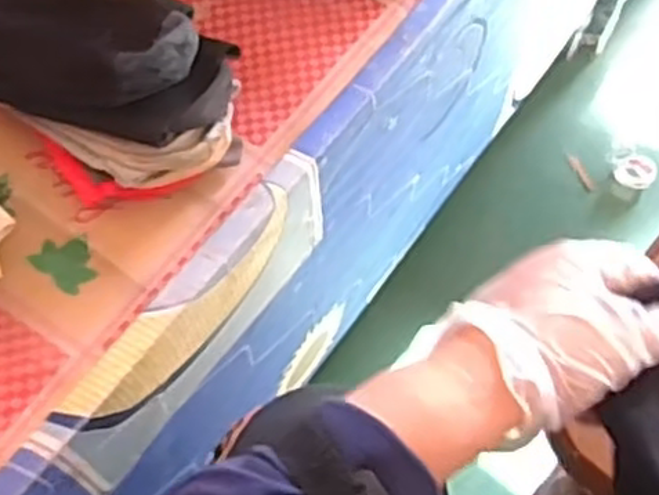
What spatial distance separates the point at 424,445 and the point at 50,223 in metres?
0.276

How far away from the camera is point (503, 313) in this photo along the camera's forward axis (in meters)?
0.407

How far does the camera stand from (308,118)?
0.582 meters

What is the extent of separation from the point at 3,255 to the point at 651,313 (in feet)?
1.165

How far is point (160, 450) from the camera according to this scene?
23.44 inches

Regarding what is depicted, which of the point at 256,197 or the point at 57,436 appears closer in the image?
the point at 57,436

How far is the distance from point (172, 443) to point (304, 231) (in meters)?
0.166

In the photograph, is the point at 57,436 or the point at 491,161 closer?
the point at 57,436

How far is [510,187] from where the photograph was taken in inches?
42.77

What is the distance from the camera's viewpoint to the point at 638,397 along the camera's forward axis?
0.440 metres

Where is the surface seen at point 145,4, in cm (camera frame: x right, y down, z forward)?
(-10.6, -14.0, 52.0)

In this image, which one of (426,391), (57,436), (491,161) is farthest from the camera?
(491,161)

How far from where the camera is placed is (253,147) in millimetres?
573

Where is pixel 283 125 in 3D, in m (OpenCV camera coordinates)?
(-0.029, -0.078, 0.582)

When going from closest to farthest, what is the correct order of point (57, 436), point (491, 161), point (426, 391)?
point (426, 391)
point (57, 436)
point (491, 161)

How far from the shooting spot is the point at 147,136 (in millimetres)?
495

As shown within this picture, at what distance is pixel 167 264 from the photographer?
530 millimetres

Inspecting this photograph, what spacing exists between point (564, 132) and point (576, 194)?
0.092m

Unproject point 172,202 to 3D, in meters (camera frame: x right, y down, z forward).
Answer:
(-0.096, -0.027, 0.552)

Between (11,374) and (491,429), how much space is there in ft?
0.880

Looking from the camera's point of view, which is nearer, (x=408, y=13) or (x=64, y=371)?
(x=64, y=371)

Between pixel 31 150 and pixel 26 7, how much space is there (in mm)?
94

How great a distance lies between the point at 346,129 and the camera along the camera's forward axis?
588mm
